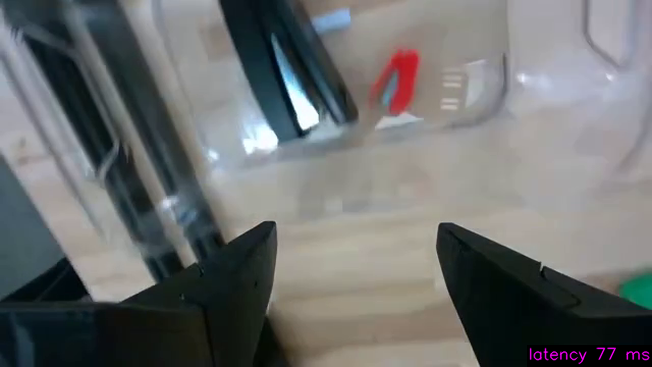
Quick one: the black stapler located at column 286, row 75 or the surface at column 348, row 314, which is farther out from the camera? When the surface at column 348, row 314 and the black stapler located at column 286, row 75 are compared by camera distance, the farther is the surface at column 348, row 314.
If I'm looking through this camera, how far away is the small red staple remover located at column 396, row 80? The small red staple remover located at column 396, row 80 sits 208 mm from the camera.
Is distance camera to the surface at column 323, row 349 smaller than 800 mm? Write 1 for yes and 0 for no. 1
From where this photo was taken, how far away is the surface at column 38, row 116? The z-distance from the camera to the surface at column 38, row 116 is 287 mm.
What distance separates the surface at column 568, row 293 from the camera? The camera depth at the surface at column 568, row 293 is 63 mm.
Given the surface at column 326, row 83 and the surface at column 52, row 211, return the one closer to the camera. Looking at the surface at column 326, row 83 and the surface at column 52, row 211, the camera sits closer to the surface at column 326, row 83.
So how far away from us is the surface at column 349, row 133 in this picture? The picture puts the surface at column 349, row 133 at a depth of 243 mm.
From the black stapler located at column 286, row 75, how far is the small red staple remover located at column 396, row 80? Going straight from the black stapler located at column 286, row 75 to the small red staple remover located at column 396, row 80 covers 69 mm.
